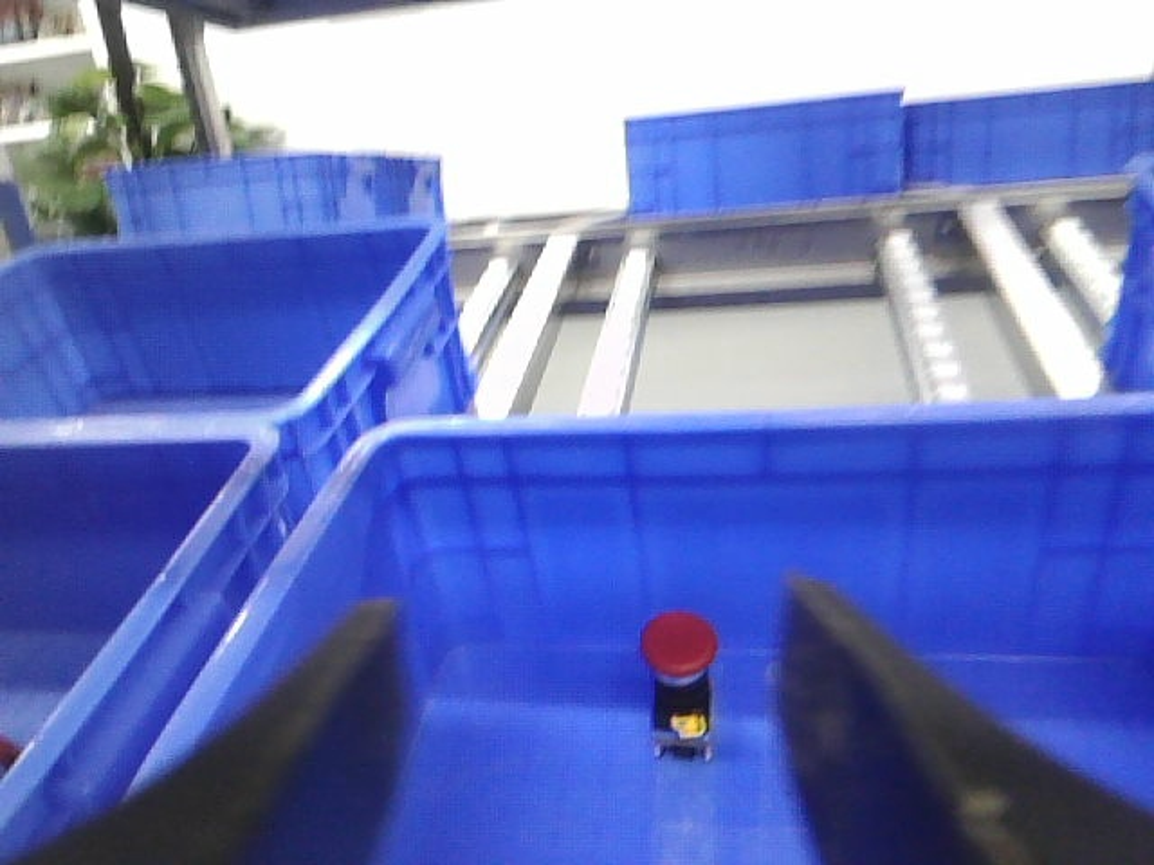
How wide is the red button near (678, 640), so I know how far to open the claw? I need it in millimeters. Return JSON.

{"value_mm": 36}

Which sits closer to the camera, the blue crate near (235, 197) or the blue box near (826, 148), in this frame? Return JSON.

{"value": "blue box"}

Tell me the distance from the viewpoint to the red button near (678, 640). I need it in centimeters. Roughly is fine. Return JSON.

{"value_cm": 43}

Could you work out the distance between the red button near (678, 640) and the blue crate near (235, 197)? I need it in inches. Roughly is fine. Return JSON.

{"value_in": 53}

